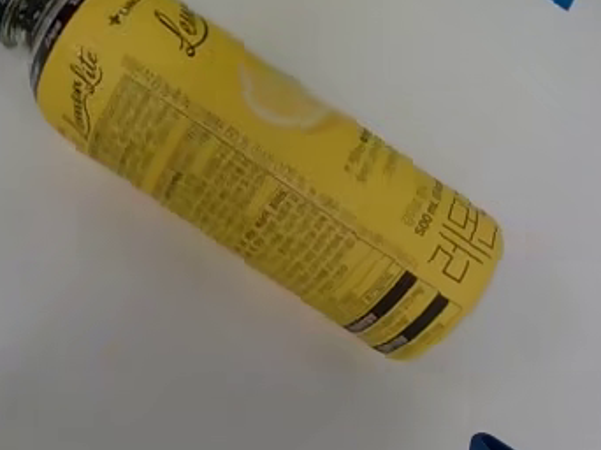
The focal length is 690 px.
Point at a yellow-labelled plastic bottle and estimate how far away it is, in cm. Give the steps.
Position in the image: (257, 160)
Endpoints: (169, 209), (268, 64)
Size in pixels = sqrt((268 - 169)**2 + (209 - 64)**2) = 176 px
True size ~ 5.9 cm
Depth = focal length * true size / size in pixels = 690 * 5.9 / 176 = 23.1 cm
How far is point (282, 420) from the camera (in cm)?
26.9
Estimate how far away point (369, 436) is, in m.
0.275
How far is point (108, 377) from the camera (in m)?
0.259
